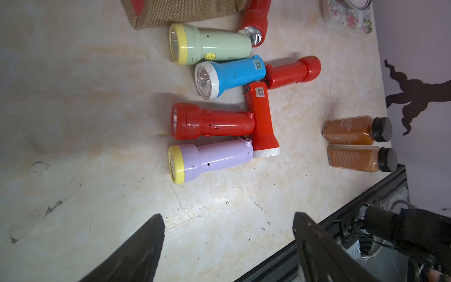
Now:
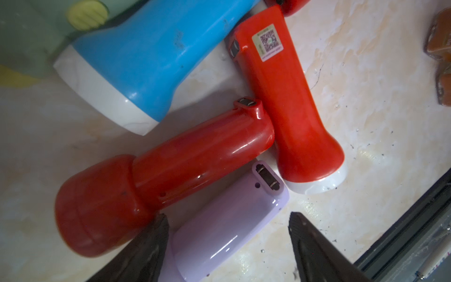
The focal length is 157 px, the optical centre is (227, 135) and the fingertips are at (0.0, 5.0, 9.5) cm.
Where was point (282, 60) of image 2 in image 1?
[263, 100]
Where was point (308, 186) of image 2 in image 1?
[262, 152]
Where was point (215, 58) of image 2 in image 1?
[237, 91]
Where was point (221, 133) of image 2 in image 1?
[235, 115]
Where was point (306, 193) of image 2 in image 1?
[261, 156]
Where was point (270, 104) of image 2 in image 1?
[255, 115]
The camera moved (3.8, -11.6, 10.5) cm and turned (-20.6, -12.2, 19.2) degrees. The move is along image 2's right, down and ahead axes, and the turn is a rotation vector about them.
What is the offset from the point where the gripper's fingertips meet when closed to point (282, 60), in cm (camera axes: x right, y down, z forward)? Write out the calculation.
Same point in image 1: (263, 100)
Lens distortion: small
Without the rotation = (263, 100) rotated by (20.6, 12.2, -19.2) degrees = (282, 7)
Shift in y = 7 - 60 = -53 px
Pixels from centre = 7 - 135 = -128 px
Depth = (focal length · move down - pixels from centre · move ahead) / shift = (157 · (-11.6) - (-128) · 10.5) / (-53) = (-1821.2 - (-1344)) / (-53) = -477.2 / (-53) = 9.0 cm
Right of the camera ≈ 3.2 cm
Down from the camera ≈ -4.0 cm
From the fingertips = (right, down, depth) - fingertips = (3.2, -4.0, 9.0) - (0.0, 5.0, 9.5) = (3.2, -9.0, -0.5) cm
Between the fingers? no
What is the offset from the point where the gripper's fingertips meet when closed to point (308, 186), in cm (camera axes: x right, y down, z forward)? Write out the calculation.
Same point in image 1: (262, 152)
Lens distortion: small
Without the rotation = (262, 152) rotated by (20.6, 12.2, -19.2) degrees = (296, 74)
Shift in y = 74 - 186 = -112 px
Pixels from centre = 74 - 135 = -61 px
Depth = (focal length · move down - pixels from centre · move ahead) / shift = (157 · (-11.6) - (-61) · 10.5) / (-112) = (-1821.2 - (-640.5)) / (-112) = -1180.7 / (-112) = 10.5 cm
Right of the camera ≈ 5.4 cm
Down from the camera ≈ 3.2 cm
From the fingertips = (right, down, depth) - fingertips = (5.4, 3.2, 10.5) - (0.0, 5.0, 9.5) = (5.4, -1.8, 1.0) cm
Between the fingers? no
